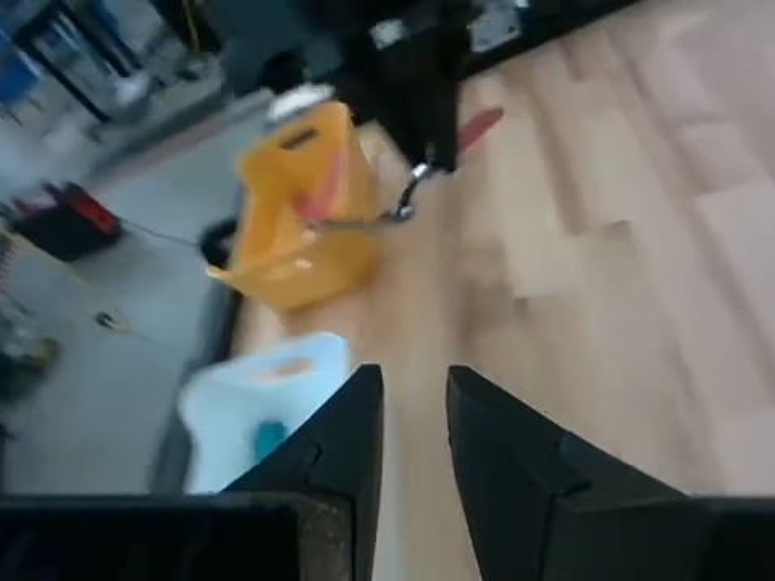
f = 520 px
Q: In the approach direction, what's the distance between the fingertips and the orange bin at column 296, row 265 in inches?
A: 12.6 inches
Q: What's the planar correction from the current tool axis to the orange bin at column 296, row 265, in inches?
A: 2.8 inches to the left; 2.8 inches down
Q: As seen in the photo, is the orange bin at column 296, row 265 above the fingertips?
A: yes
